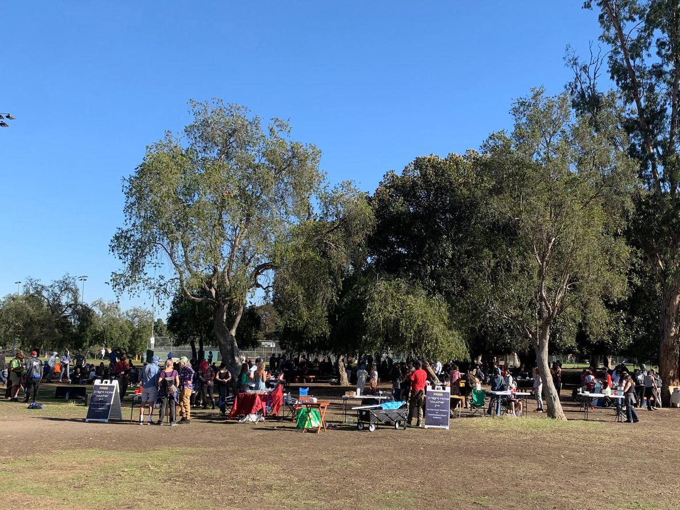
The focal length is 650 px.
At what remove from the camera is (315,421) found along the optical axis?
14626 millimetres

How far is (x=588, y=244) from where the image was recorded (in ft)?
61.6

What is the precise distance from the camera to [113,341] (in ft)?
228

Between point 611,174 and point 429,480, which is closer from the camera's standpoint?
point 429,480

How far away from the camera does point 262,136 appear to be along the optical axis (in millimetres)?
24113

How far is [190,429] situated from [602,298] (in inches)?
613

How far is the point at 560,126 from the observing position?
19475mm

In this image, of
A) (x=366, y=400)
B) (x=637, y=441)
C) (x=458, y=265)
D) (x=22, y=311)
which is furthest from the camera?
(x=22, y=311)

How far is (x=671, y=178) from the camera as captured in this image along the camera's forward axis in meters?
25.8

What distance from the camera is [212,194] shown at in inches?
863

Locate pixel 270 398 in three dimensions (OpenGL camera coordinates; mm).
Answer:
(-1767, -3673, -16612)

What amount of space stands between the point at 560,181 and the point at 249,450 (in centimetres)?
1227

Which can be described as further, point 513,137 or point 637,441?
point 513,137

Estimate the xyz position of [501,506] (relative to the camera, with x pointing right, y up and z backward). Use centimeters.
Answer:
(192, -299, -773)

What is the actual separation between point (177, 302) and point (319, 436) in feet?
56.3

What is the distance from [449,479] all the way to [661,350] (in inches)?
866

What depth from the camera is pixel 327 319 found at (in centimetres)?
2986

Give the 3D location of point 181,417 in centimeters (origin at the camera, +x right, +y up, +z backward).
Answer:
(-395, -404, -1615)

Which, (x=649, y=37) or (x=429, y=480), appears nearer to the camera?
(x=429, y=480)

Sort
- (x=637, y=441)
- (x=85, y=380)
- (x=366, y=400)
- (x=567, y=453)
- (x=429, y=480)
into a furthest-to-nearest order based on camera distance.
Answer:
1. (x=85, y=380)
2. (x=366, y=400)
3. (x=637, y=441)
4. (x=567, y=453)
5. (x=429, y=480)

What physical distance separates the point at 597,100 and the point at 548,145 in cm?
954

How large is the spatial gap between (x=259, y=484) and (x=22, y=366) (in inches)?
597

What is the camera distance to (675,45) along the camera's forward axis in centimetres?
2667
